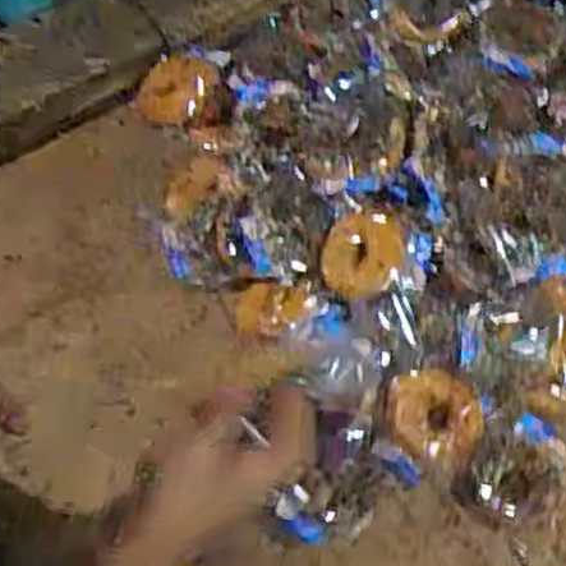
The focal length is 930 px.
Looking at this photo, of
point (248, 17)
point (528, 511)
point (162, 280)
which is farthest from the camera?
point (248, 17)

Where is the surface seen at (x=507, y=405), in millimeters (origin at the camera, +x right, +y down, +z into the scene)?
(209, 114, 853)

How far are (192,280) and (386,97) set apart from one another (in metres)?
0.27

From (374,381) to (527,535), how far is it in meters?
0.20

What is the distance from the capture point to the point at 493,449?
852 millimetres

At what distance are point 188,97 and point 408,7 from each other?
0.27 m

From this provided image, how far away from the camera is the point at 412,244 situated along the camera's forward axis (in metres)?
0.88

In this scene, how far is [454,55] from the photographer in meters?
0.99

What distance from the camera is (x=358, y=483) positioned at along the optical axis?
2.791 feet

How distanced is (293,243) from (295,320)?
7.3 centimetres

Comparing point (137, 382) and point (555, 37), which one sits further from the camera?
point (555, 37)

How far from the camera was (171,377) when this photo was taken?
0.91 m

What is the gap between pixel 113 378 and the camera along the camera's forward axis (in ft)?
3.02

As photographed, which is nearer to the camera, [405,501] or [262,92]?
[405,501]

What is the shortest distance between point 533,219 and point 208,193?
0.32m

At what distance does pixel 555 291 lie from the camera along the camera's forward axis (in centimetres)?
85.8

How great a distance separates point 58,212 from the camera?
982 millimetres

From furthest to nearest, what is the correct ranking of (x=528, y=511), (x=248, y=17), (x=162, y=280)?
(x=248, y=17), (x=162, y=280), (x=528, y=511)

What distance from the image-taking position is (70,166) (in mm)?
994

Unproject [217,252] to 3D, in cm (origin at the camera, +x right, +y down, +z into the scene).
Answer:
(-6.4, -3.0, 92.0)

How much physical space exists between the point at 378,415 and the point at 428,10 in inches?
18.33

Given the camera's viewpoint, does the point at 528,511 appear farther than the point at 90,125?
No

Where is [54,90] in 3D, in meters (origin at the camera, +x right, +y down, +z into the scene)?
(-0.241, -0.204, 1.001)
